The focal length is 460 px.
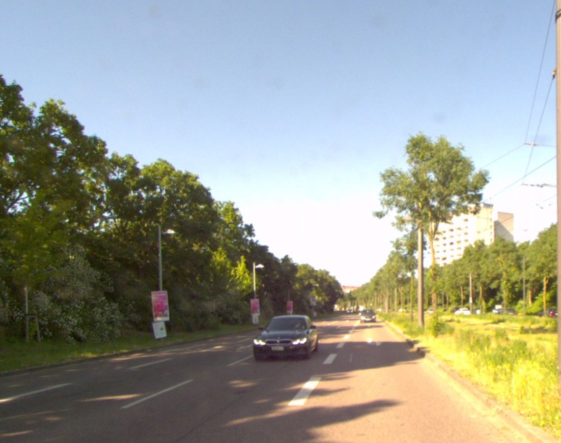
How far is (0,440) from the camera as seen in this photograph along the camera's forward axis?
6808mm

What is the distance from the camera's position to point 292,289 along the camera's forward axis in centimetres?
7378

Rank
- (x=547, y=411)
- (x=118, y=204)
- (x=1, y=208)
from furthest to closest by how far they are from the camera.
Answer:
(x=118, y=204) > (x=1, y=208) > (x=547, y=411)

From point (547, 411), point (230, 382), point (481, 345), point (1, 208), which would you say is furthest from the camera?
point (1, 208)

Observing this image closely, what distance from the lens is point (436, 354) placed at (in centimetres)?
1342

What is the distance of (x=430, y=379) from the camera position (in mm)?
9777

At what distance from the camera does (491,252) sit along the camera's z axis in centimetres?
4875

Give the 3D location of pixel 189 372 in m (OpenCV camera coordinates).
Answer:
(-2.57, 4.40, 13.49)

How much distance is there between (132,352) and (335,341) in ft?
31.6

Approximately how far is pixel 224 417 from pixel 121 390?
4330 millimetres

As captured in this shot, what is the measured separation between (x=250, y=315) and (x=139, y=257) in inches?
689

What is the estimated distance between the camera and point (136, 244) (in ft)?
115

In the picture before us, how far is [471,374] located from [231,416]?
4860mm

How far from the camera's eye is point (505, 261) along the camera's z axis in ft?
147

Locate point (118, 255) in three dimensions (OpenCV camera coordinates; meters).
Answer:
(-9.29, 2.24, 29.43)

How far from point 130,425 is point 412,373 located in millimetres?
6822

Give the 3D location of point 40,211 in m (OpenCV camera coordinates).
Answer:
(-10.48, -0.17, 23.32)

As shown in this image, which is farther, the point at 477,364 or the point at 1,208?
the point at 1,208

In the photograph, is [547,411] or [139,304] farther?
[139,304]

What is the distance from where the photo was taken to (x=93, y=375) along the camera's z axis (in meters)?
14.0

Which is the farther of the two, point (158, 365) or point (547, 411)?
point (158, 365)

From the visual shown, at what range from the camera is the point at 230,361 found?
15.8m

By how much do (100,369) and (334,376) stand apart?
8.55 meters
